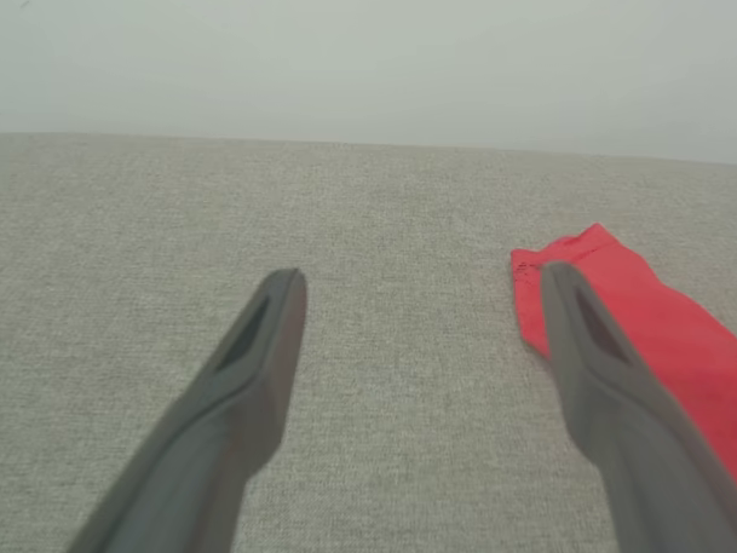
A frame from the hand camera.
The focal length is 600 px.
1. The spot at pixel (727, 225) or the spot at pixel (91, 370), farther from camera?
the spot at pixel (727, 225)
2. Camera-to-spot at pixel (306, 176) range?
0.391 m
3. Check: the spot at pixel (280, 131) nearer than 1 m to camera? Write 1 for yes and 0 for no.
1
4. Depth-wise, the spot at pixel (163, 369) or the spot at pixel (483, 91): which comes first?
the spot at pixel (163, 369)
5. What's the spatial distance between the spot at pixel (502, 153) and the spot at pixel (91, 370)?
0.304 m
